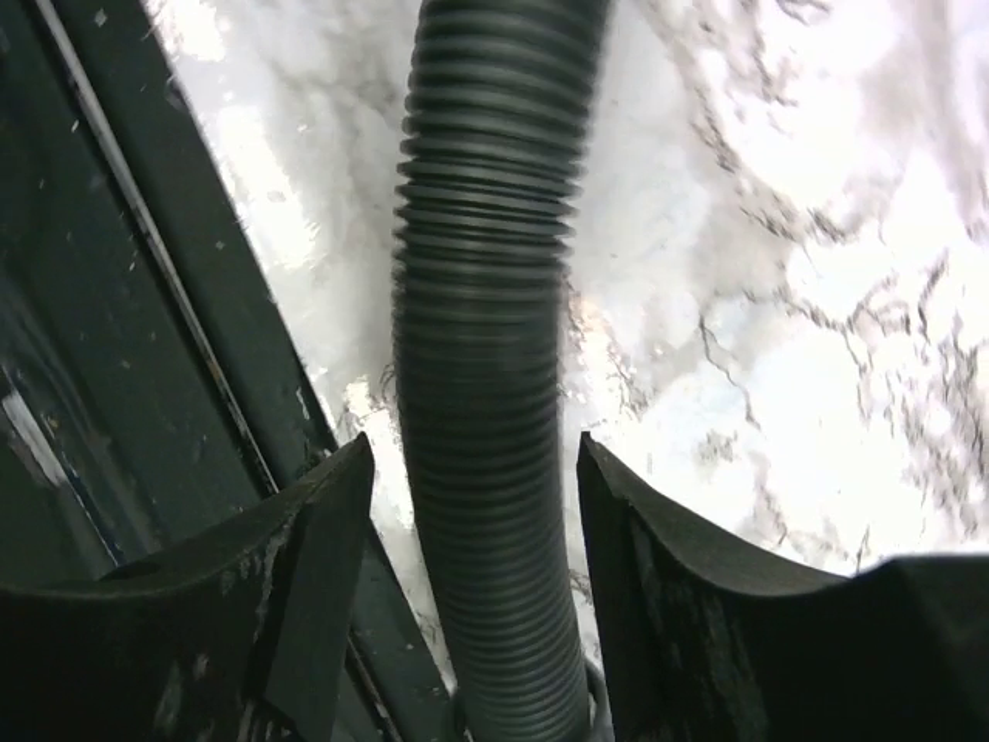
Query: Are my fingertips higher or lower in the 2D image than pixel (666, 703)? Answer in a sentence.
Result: The fingertips are higher in the 2D image.
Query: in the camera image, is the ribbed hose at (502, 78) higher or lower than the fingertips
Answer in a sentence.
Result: In the camera image, the ribbed hose at (502, 78) appears higher than the fingertips.
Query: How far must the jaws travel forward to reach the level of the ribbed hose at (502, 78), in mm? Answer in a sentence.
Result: The approach-axis offset between the TCP and the ribbed hose at (502, 78) is 32 mm.
